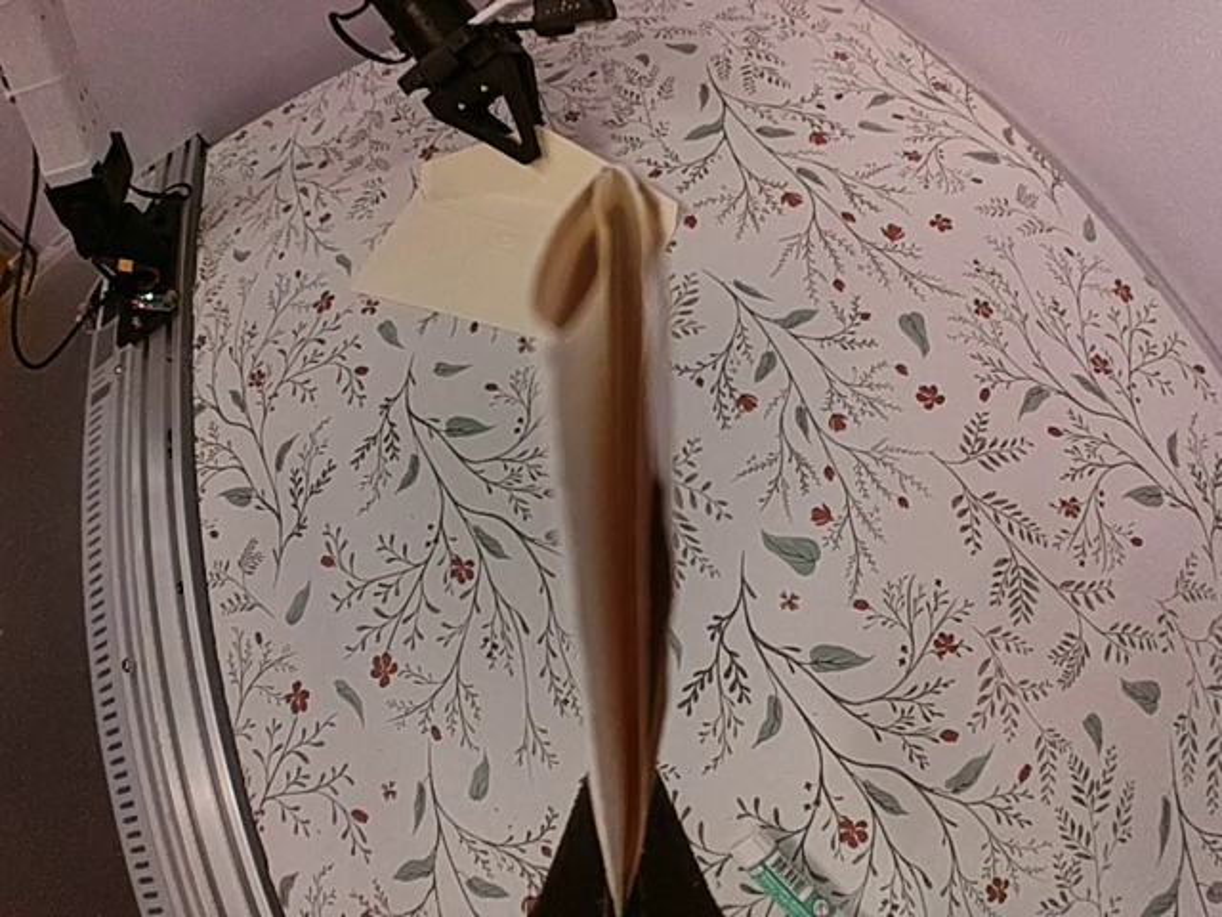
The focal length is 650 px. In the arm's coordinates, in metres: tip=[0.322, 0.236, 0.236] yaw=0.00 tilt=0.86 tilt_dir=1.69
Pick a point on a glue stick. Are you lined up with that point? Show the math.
Glue stick: at (757, 854)
Going straight down, the gripper lands at: (687, 741)
Gap right in the picture ≈ 0.033 m
Gap up in the picture ≈ -0.061 m
Picture right, in the arm's axes = (cos(yaw), sin(yaw)) = (cos(0.00), sin(0.00)) = (1.000, 0.000)
Picture up, in the arm's axes = (-sin(yaw), cos(yaw)) = (0.000, 1.000)
Move = gap right × picture right + gap up × picture up = 0.033 × (1.000, 0.000) + (-0.061) × (0.000, 1.000) = (0.033, -0.061) m
New position = tip + move = (0.322, 0.236) + (0.033, -0.061) = (0.355, 0.175) m
Length of the move = √(0.033² + (-0.061)²) = 0.069 m
Lined up (within 0.02 m)? 0.069 ≥ 0.02, so no
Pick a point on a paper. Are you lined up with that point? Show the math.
Paper: at (461, 253)
Going straight down, the gripper lands at: (687, 741)
Gap right in the picture ≈ -0.141 m
Gap up in the picture ≈ 0.325 m
Picture right, in the arm's axes = (cos(yaw), sin(yaw)) = (cos(0.00), sin(0.00)) = (1.000, 0.000)
Picture up, in the arm's axes = (-sin(yaw), cos(yaw)) = (0.000, 1.000)
Move = gap right × picture right + gap up × picture up = -0.141 × (1.000, 0.000) + 0.325 × (0.000, 1.000) = (-0.141, 0.325) m
New position = tip + move = (0.322, 0.236) + (-0.141, 0.325) = (0.181, 0.561) m
Length of the move = √((-0.141)² + 0.325²) = 0.354 m
Lined up (within 0.02 m)? 0.354 ≥ 0.02, so no
